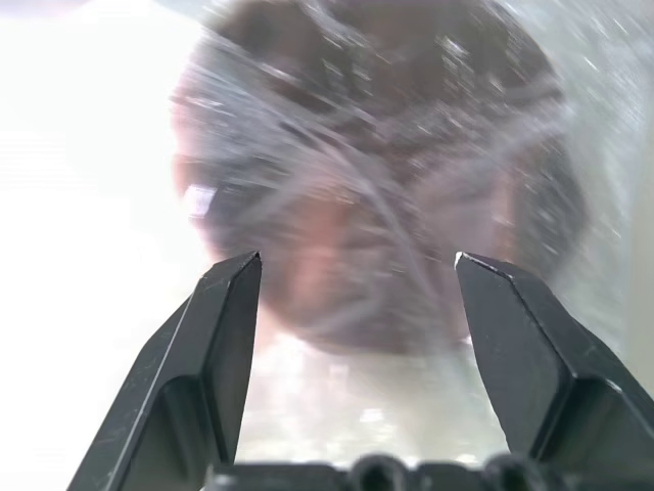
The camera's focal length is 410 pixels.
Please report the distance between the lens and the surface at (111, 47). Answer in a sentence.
It's roughly 20.9 centimetres from the lens.
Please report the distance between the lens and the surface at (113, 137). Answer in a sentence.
It's roughly 18.4 centimetres from the lens.
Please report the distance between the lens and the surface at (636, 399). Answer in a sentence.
It's roughly 5.7 centimetres from the lens.
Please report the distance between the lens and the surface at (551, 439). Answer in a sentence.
It's roughly 6.6 centimetres from the lens.
